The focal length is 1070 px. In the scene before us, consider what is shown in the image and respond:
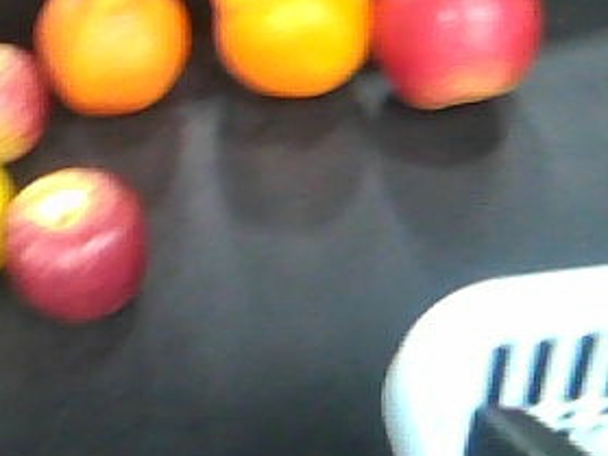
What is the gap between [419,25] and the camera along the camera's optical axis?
63.5 cm

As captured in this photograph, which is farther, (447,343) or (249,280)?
(249,280)

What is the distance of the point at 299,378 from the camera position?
0.56 m

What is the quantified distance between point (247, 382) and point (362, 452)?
0.221ft

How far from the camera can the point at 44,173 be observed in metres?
0.65

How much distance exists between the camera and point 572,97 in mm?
701

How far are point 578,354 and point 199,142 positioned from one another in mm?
304

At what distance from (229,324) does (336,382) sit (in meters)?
0.07

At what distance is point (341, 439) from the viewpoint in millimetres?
540

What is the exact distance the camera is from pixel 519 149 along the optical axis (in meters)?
0.67

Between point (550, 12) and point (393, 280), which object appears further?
point (550, 12)

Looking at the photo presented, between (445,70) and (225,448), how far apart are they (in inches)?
9.94

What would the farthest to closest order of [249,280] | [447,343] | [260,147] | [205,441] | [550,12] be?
1. [550,12]
2. [260,147]
3. [249,280]
4. [205,441]
5. [447,343]

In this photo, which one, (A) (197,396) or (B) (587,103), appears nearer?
(A) (197,396)

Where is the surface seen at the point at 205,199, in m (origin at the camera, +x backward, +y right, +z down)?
(-0.640, -0.058, -0.017)

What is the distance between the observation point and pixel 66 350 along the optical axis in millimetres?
567

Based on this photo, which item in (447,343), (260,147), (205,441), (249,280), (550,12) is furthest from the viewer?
(550,12)

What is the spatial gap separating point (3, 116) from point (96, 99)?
6.2 centimetres

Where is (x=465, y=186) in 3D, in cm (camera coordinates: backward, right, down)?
(-65.0, 9.2, -2.4)

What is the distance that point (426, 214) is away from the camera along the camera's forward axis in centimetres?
63.6

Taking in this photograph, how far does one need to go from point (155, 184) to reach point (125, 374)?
136mm

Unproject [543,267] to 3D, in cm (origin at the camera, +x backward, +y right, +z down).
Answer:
(-61.3, 12.7, 2.1)

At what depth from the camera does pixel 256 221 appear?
0.63 m
